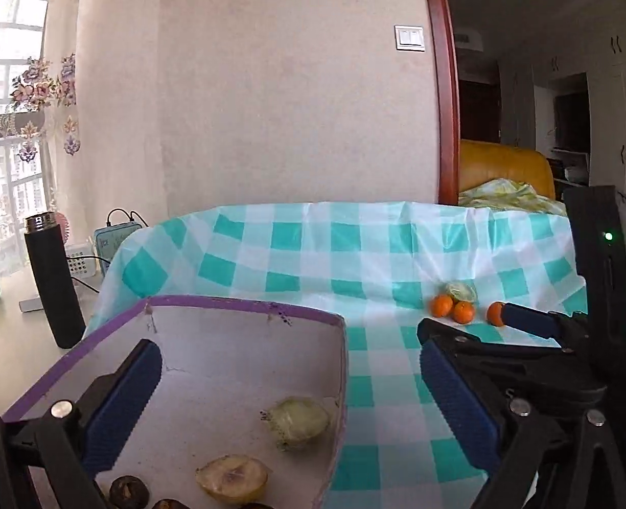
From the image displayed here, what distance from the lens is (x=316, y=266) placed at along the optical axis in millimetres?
585

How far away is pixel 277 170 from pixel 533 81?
3240mm

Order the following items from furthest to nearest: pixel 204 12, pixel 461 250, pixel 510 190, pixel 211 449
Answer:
pixel 510 190 → pixel 204 12 → pixel 461 250 → pixel 211 449

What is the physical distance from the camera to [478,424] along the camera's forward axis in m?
0.07

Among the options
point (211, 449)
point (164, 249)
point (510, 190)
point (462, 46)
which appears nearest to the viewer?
point (211, 449)

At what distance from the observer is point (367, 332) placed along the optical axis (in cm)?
48.6

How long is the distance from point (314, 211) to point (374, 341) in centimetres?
28.2

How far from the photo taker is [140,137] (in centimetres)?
77.7

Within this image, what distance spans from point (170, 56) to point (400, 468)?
3.541ft

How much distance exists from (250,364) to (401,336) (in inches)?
9.46

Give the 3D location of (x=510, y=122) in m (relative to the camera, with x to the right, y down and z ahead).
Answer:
(2.509, -1.633, 3.148)

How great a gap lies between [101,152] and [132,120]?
0.550 ft

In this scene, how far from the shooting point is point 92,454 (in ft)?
0.17

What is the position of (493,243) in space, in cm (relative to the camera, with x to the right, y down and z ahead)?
(37.7, -2.2, 57.8)

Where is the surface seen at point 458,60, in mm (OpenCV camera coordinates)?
(2184, -2831, 3632)

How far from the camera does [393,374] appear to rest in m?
0.39

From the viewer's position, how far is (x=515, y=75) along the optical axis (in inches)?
107.37

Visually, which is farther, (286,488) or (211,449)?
(211,449)

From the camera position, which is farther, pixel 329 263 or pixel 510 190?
pixel 510 190

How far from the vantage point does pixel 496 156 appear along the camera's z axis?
4.584 feet

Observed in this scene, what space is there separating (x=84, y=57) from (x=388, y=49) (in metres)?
1.00

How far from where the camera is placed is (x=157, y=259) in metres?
0.39

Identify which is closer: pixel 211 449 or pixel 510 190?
pixel 211 449
